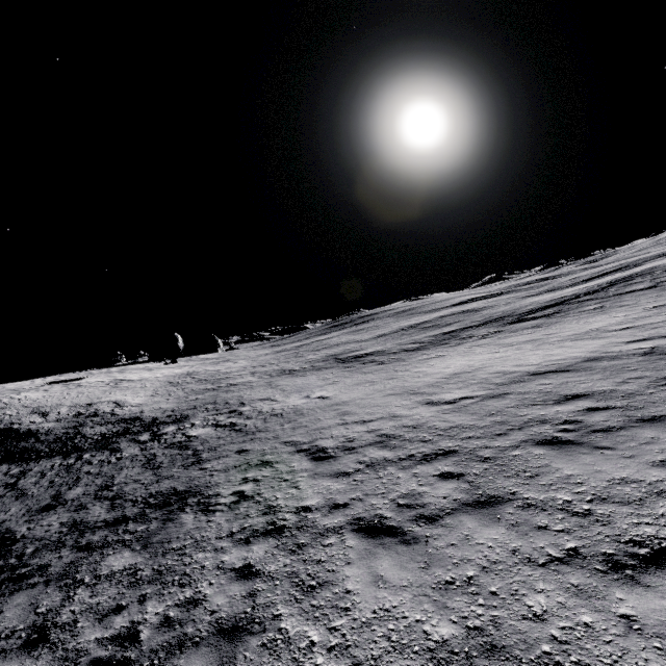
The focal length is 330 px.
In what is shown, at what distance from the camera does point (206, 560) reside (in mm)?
6289

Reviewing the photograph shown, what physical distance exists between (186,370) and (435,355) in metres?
42.8

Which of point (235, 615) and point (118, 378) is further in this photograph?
point (118, 378)

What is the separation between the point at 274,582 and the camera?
5164mm

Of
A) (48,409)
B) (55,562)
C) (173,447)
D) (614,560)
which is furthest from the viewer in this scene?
(48,409)

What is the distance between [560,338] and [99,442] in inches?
1045

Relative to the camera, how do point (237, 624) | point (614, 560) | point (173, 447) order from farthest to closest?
point (173, 447)
point (237, 624)
point (614, 560)

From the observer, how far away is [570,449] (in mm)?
6438

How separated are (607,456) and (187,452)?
1425 centimetres

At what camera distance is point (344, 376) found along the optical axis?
73.6 ft

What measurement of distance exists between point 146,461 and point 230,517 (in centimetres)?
914

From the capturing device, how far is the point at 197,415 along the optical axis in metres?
21.1

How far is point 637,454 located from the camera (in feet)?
18.7

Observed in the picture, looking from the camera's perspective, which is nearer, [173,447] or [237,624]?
[237,624]

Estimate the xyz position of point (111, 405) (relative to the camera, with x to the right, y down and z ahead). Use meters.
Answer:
(-20.11, 6.58, 30.28)

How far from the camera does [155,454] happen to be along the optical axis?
15.3m

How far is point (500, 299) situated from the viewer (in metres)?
49.1

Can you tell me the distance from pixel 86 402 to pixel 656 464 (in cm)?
4011

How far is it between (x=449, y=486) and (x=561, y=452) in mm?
2281

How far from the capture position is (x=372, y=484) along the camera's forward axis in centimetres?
726

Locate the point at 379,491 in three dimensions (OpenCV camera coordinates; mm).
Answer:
(956, 3276, 6875)

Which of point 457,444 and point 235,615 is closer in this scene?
point 235,615

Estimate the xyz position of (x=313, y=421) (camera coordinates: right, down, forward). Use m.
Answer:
(-0.79, 3.65, 13.66)
